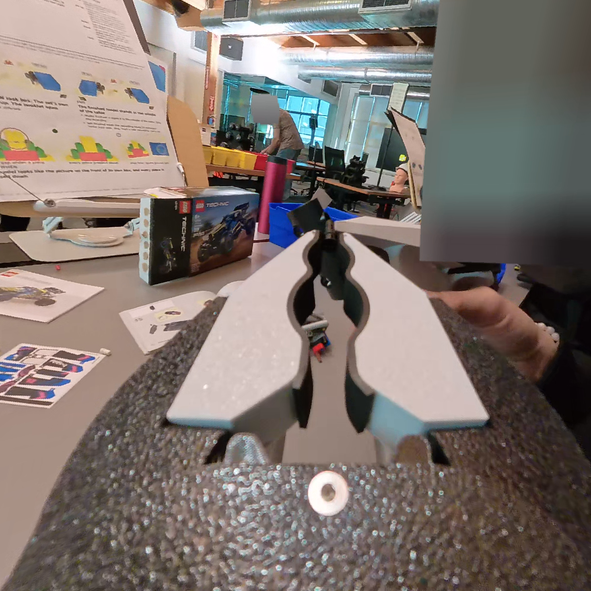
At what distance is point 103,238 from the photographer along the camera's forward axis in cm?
67.7

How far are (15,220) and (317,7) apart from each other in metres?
4.338

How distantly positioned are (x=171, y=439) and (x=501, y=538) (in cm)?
5.6

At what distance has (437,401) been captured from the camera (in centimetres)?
6.7

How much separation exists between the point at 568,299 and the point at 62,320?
3.980 ft

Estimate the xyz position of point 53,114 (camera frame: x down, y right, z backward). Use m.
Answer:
(-0.277, -0.358, -0.511)

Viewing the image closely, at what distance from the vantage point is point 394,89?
3521 mm

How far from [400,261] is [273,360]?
12.2cm

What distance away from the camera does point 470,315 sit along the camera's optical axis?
191 millimetres

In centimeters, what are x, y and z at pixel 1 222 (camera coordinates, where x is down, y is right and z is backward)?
(-38.6, -146.4, -179.7)

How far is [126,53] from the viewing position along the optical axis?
58.6 cm

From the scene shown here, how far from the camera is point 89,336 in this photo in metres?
0.409

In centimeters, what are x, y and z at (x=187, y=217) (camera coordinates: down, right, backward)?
(-12.9, -16.9, -53.6)

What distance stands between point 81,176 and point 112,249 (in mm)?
153

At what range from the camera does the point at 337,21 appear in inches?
153.78

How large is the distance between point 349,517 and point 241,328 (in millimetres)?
51

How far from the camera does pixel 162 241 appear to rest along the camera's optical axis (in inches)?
20.40

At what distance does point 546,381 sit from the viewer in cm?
22.0
